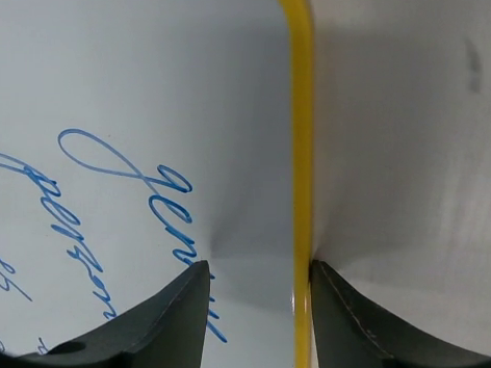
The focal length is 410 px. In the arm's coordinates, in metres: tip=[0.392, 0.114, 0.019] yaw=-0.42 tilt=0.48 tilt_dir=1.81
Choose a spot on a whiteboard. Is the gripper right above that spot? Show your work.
Whiteboard: pixel (110, 119)
Spot straight below the gripper: (263, 259)
Offset right in the image: about -0.056 m
Offset up in the image: about 0.050 m
Image right, in the arm's axes = (cos(yaw), sin(yaw)) = (cos(-0.42), sin(-0.42)) = (0.913, -0.408)
Image up, in the arm's axes = (-sin(yaw), cos(yaw)) = (0.408, 0.913)
Move = offset right * image right + offset up * image up = -0.056 * (0.913, -0.408) + 0.050 * (0.408, 0.913) = (-0.031, 0.068) m
New position = tip + move = (0.392, 0.114) + (-0.031, 0.068) = (0.361, 0.182) m
Length of the move = sqrt((-0.031)^2 + 0.068^2) = 0.075 m
Lined up (within 0.02 m)? 0.075 >= 0.02, so no
